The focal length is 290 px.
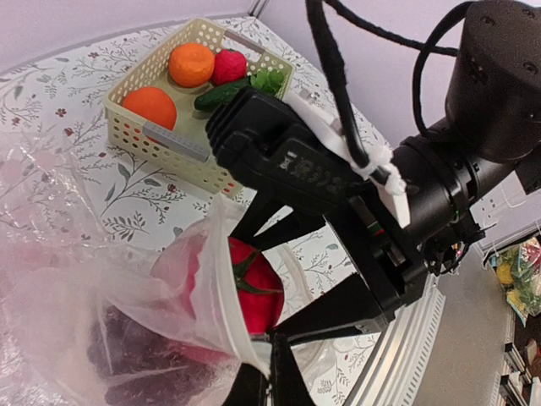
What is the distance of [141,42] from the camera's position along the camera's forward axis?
1.513 ft

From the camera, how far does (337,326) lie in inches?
4.76

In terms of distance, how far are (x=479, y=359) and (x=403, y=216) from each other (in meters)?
0.690

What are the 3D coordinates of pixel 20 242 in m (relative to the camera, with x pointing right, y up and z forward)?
(-0.269, -0.047, 0.232)

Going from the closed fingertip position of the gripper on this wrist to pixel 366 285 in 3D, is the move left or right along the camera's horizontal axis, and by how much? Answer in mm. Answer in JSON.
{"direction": "right", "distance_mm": 43}

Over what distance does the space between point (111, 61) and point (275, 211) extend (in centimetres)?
43.4

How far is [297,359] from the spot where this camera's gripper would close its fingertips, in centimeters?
27.3

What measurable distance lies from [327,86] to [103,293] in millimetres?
654

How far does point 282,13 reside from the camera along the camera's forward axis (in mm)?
725

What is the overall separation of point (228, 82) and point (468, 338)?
0.743 m

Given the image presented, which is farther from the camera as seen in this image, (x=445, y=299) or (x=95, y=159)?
(x=445, y=299)

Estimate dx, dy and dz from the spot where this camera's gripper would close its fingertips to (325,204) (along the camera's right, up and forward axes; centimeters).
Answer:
(2.1, 5.0, 1.1)

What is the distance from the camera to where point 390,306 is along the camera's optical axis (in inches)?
4.31

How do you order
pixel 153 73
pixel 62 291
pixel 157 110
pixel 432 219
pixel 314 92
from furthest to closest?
pixel 314 92 > pixel 153 73 > pixel 157 110 > pixel 62 291 > pixel 432 219

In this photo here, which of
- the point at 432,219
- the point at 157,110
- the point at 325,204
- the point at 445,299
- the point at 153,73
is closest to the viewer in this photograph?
the point at 325,204

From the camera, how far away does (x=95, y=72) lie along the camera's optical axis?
383 millimetres

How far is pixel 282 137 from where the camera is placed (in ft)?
0.268

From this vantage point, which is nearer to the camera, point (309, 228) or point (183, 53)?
point (309, 228)

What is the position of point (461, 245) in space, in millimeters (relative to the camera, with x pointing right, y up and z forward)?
(489, -117, 608)

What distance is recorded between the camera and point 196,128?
0.420 m

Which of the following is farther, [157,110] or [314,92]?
[314,92]

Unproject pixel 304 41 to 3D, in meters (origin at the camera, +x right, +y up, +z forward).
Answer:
(0.105, 0.450, 0.738)

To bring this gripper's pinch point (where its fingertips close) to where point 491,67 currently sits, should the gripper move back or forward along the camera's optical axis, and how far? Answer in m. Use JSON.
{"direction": "back", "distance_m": 0.019}

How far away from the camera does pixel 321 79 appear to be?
0.690 metres

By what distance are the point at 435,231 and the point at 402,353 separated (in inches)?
14.70

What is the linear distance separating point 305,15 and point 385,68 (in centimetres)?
26.8

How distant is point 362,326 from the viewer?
0.130 m
